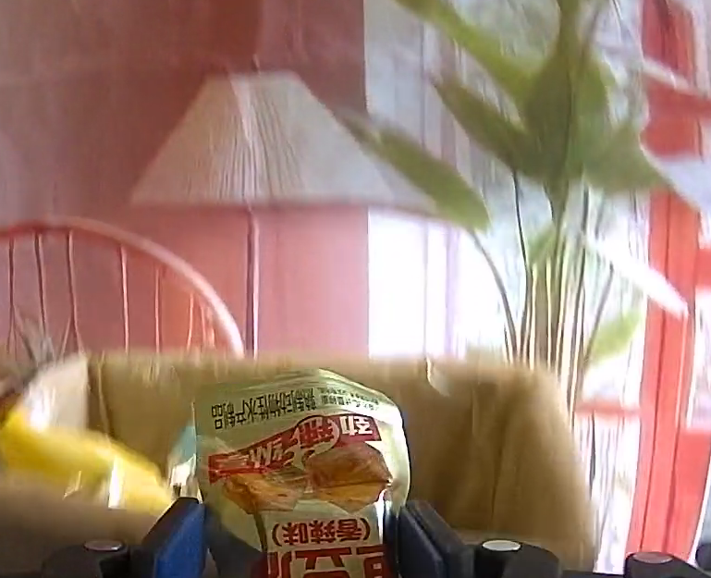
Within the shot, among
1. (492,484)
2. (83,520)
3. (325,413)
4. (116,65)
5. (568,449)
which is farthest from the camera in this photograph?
(116,65)

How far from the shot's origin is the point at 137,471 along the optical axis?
0.337 meters

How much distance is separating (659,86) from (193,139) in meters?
0.451

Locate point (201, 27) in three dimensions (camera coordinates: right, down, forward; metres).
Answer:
(-0.139, -0.245, 0.600)

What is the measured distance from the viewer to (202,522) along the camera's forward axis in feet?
0.415

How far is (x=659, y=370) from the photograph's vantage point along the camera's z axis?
0.651 m

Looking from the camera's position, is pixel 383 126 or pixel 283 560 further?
pixel 383 126

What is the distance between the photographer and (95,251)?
628mm

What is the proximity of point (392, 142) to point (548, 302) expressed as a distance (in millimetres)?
207

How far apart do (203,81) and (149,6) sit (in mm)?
95

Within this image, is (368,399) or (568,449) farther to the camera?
(568,449)

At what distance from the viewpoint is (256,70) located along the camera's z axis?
0.606 meters

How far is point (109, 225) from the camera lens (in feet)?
2.048

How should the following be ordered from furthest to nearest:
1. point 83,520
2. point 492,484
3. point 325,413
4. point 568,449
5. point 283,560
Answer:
point 492,484, point 568,449, point 83,520, point 325,413, point 283,560

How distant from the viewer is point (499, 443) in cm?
37.4

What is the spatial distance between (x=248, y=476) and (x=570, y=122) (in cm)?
56.1

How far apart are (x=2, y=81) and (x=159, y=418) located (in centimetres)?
40.9

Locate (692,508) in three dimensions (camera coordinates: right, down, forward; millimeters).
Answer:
(377, 232, 672)

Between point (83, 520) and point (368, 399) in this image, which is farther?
point (83, 520)

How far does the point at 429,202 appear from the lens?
2.067 feet

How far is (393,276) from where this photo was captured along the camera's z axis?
63.9cm

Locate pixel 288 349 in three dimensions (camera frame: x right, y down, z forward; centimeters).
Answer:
(-6.2, 5.6, 64.8)

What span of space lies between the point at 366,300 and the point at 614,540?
36.5 cm
